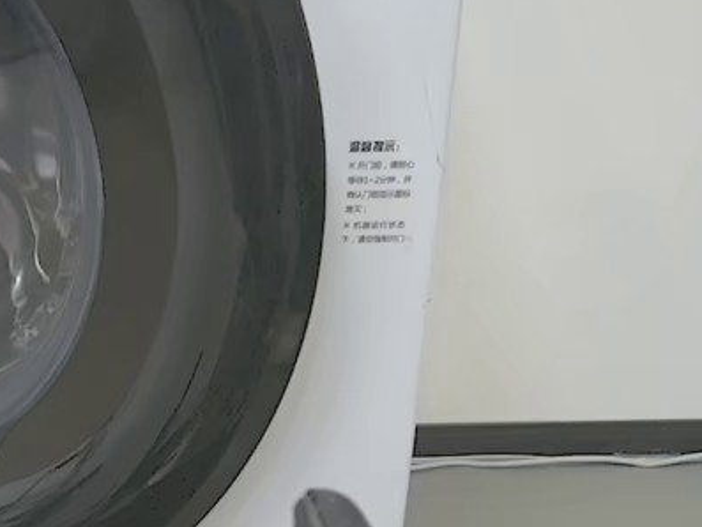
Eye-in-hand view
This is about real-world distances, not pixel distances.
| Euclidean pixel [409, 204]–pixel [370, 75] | 6.0 cm |
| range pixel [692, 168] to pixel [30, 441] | 71.6 cm |
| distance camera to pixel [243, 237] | 35.6 cm |
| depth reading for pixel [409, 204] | 41.0 cm |
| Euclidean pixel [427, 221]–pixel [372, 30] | 8.8 cm |
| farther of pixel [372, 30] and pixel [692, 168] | pixel [692, 168] |
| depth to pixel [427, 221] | 41.5 cm |
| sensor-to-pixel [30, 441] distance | 38.8 cm |
